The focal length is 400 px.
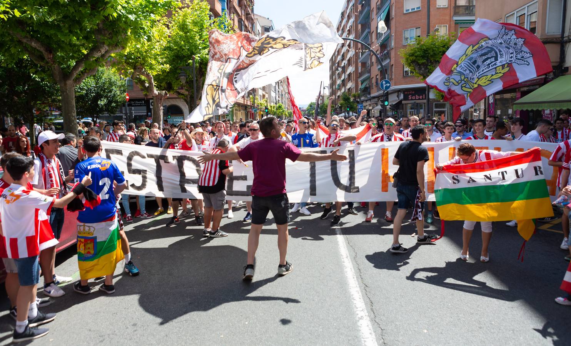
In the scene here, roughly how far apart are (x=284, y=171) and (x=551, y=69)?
7.27m

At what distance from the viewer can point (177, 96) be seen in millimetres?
39688

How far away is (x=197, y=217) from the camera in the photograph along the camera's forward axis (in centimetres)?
788

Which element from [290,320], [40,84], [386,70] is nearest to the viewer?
[290,320]

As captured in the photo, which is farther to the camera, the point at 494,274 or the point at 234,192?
the point at 234,192

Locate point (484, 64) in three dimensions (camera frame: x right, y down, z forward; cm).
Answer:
(473, -258, 941)

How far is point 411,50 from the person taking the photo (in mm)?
22297

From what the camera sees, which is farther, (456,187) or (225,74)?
(225,74)

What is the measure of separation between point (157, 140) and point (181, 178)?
5.60 ft

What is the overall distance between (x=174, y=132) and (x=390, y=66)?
34.0m

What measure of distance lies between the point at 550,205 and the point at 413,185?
1.72 metres

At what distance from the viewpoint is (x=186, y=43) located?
29.0 meters

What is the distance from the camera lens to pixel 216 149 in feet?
22.8

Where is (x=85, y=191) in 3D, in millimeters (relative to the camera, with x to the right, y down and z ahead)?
(-2043, 191, 4043)

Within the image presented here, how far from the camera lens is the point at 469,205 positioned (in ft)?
17.5

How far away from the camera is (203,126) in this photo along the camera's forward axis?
56.2ft

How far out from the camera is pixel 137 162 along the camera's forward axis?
7621mm

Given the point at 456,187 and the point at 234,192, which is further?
the point at 234,192

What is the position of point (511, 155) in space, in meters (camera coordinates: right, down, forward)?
(3.12, -0.24, 5.46)

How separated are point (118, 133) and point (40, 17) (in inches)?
130

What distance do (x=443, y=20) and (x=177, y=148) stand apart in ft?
114

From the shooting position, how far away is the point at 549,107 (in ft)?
42.0

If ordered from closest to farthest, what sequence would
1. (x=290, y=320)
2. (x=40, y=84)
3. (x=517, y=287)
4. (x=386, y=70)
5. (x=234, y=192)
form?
(x=290, y=320)
(x=517, y=287)
(x=234, y=192)
(x=40, y=84)
(x=386, y=70)
